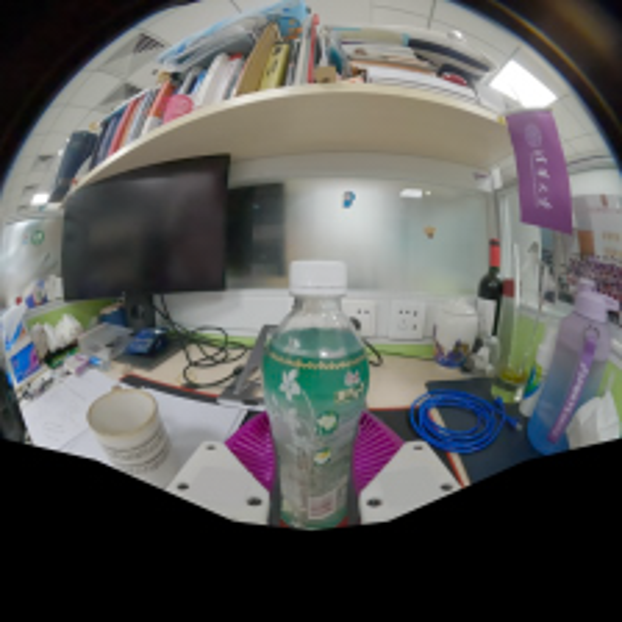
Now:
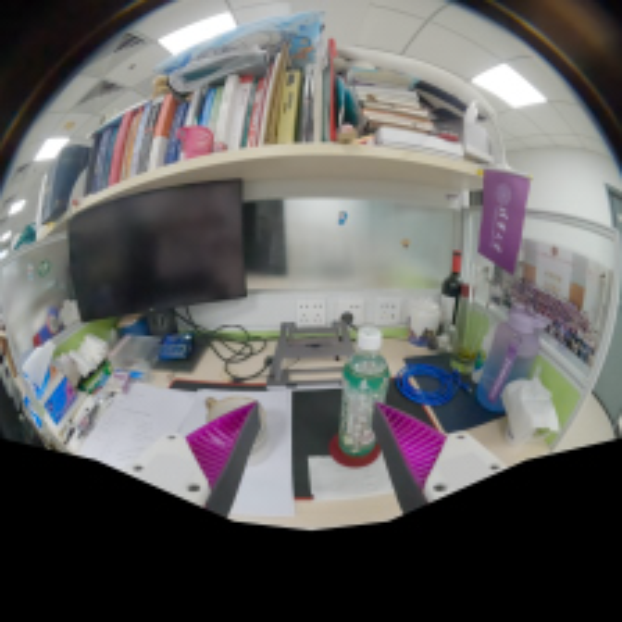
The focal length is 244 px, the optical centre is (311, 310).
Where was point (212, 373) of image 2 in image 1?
[169, 375]
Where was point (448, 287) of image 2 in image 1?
[486, 288]
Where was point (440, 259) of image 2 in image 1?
[474, 257]
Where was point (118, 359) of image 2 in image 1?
[85, 343]
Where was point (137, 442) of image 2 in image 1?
[61, 420]
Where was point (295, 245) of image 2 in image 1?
[291, 232]
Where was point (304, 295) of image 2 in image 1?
hidden
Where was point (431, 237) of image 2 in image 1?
[462, 226]
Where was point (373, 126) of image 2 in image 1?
[363, 73]
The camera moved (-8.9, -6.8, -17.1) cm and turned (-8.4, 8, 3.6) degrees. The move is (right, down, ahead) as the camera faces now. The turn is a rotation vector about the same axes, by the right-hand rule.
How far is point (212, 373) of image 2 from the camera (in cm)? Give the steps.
In image 1: (169, 375)
Lens distortion: too large to triangulate
Depth by eye ≈ 56.6 cm
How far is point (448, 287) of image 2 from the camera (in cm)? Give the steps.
In image 1: (486, 288)
Lens distortion: too large to triangulate
Depth by eye ≈ 62.5 cm
